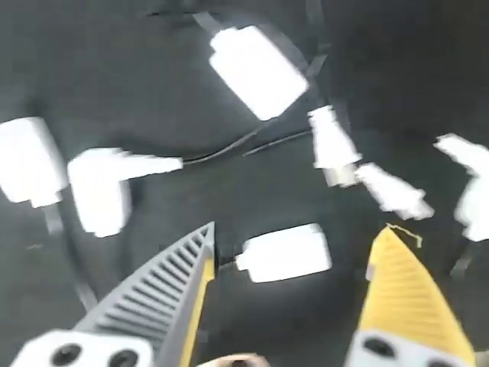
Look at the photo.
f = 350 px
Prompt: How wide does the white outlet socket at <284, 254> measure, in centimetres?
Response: 3.5 centimetres

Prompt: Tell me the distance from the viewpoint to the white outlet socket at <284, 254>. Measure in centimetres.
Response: 24.2 centimetres

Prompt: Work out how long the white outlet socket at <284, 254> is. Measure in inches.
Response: 2.7 inches

